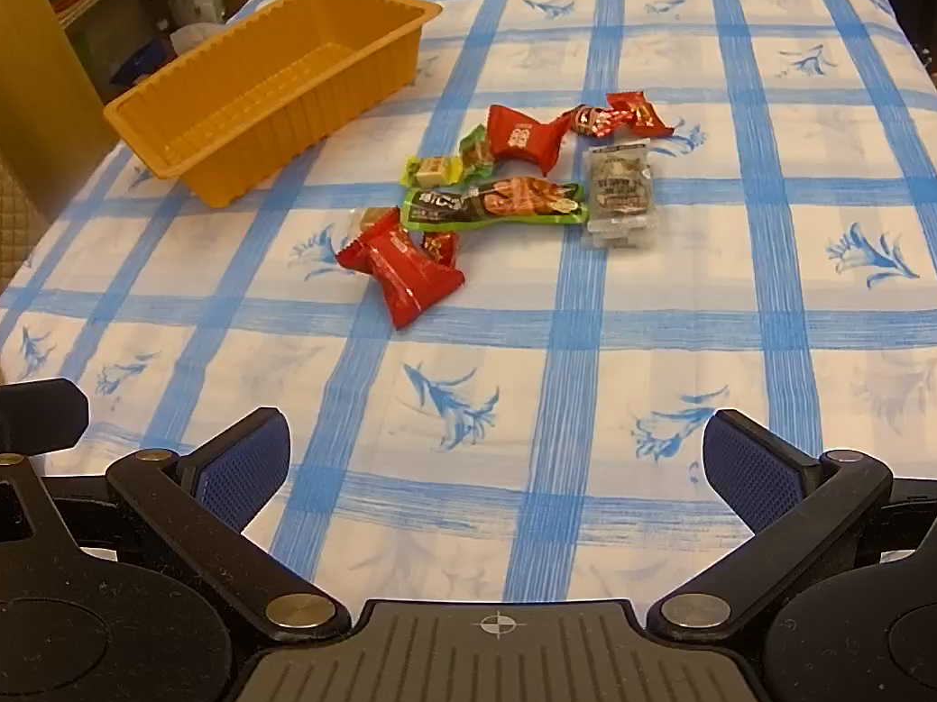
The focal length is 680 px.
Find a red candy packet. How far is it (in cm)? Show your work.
Location: (410, 279)
Endpoints: (365, 230), (432, 304)
Size in pixels = √((432 - 365)² + (304 - 230)²) = 100 px
Real size ≈ 6.2 cm
Depth = focal length · real size / size in pixels = 680 · 6.2 / 100 = 42.2 cm
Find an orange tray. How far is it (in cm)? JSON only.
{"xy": [316, 85], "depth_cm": 48.8}
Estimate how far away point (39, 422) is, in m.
0.141
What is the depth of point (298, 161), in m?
0.532
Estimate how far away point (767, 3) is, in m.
0.586
